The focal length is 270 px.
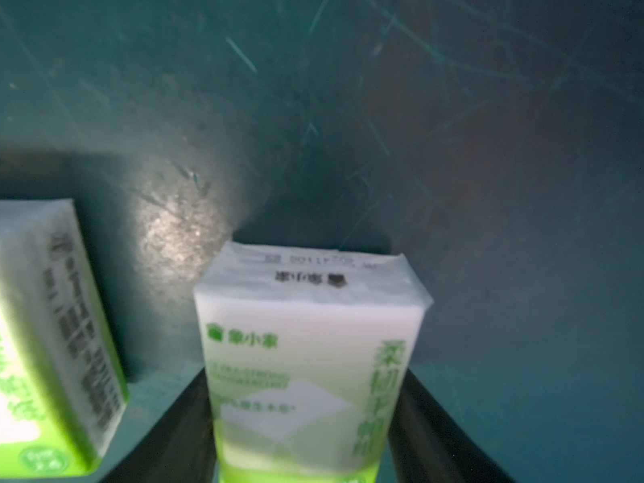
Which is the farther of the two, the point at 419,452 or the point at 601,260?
the point at 601,260

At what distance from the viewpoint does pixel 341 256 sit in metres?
0.079

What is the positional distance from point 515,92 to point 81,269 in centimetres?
12.7

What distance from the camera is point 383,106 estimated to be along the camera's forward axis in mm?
72

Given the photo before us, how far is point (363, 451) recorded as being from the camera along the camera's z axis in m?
0.079

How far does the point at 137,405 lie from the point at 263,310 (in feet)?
0.288

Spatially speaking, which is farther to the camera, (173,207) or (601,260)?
(601,260)

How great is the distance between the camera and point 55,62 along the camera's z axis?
5.8 cm

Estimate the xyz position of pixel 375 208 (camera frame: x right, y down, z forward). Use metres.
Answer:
(0.016, -0.009, 0.083)

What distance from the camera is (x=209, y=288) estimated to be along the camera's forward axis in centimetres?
5.9

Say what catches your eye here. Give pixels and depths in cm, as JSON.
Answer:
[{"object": "green pack", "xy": [308, 355], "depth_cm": 6.5}]

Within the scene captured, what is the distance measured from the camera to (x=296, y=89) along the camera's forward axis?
68mm

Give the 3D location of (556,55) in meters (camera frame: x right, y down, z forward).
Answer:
(0.058, -0.043, 0.073)

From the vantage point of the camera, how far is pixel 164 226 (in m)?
0.076

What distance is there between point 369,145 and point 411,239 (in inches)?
1.22

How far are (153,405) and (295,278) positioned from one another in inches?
3.47

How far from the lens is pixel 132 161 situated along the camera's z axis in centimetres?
6.9
